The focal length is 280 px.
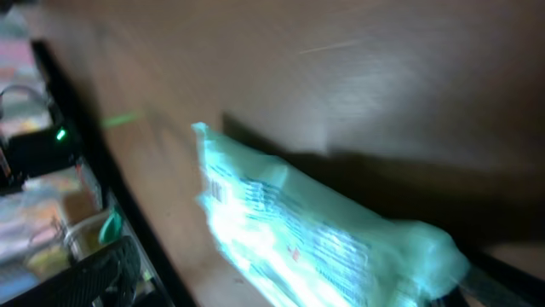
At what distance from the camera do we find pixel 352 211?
9.7 centimetres

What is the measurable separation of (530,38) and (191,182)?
0.628ft

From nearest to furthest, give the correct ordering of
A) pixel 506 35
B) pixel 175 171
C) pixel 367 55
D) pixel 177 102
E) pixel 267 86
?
pixel 506 35
pixel 367 55
pixel 267 86
pixel 177 102
pixel 175 171

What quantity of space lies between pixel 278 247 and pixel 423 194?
0.058 meters

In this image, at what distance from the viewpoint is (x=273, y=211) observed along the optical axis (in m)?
0.110

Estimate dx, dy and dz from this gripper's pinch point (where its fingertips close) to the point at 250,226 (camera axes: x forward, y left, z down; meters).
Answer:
(0.028, 0.008, -0.002)

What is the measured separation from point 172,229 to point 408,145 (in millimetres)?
240

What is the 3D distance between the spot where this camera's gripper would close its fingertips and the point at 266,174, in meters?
0.034

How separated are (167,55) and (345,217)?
0.148 m

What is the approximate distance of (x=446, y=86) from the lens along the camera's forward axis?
0.246 feet

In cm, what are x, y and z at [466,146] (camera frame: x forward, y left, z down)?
(7.6, -5.4, -0.2)

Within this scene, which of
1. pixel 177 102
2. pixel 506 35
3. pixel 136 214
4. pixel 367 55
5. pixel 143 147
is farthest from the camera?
pixel 136 214

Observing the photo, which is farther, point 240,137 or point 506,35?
point 240,137

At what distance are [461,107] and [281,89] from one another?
6.5 centimetres

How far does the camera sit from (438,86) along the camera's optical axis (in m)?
0.076

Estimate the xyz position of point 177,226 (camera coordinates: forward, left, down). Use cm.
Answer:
(25.4, 8.5, 6.8)

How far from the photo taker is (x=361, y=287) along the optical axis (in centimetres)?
8.5

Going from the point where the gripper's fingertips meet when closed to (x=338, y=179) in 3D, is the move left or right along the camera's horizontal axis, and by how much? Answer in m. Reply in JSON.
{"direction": "right", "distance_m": 0.027}

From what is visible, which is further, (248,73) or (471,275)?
(248,73)

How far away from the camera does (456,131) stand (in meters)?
0.076

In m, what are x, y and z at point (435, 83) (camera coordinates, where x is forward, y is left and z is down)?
(0.077, -0.046, -0.019)

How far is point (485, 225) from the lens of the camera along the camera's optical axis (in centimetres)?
7.8

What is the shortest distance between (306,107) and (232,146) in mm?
44

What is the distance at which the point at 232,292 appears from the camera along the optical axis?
213 millimetres

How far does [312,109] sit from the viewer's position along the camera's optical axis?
0.357 feet

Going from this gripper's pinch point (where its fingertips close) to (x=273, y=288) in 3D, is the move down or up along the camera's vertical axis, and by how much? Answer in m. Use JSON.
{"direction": "down", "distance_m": 0.027}

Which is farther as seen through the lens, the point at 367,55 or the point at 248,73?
the point at 248,73
